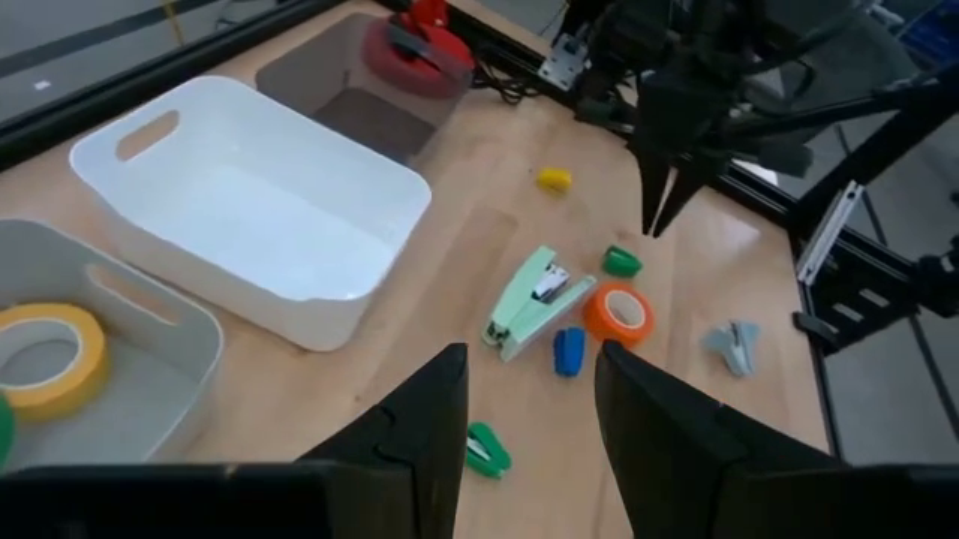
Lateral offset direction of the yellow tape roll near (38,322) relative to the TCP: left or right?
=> left
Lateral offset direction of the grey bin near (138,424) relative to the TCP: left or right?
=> left
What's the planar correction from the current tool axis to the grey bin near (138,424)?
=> 20.9 cm left; 12.0 cm down
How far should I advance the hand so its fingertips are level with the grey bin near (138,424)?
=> roughly 13.3 cm
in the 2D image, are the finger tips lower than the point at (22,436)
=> no
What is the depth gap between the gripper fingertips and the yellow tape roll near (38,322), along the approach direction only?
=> roughly 14.6 cm
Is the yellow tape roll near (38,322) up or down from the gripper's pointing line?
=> down
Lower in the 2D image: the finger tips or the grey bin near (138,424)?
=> the grey bin near (138,424)
